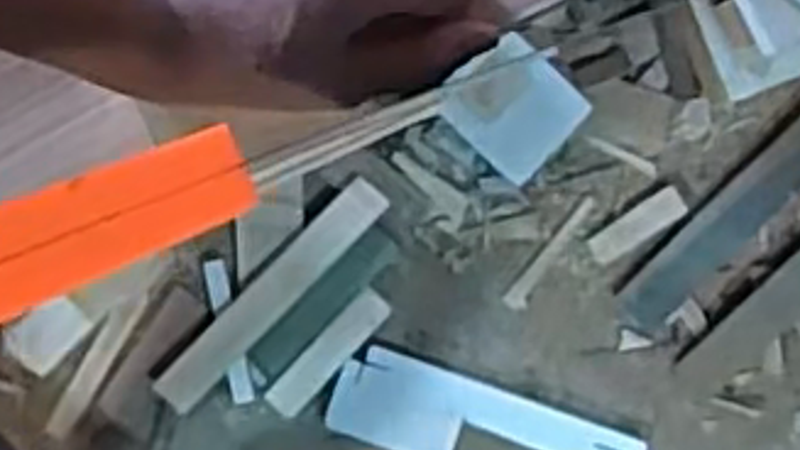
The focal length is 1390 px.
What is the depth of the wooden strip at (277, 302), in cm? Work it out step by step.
Edge pixels: (376, 187), (164, 403)
Real size ~ 26.8 cm
Apparent size = sqrt((376 - 164)**2 + (403 - 187)**2) = 303 px
Distance from the camera = focal length * real size / apparent size = 1390 * 26.8 / 303 = 122.9 cm
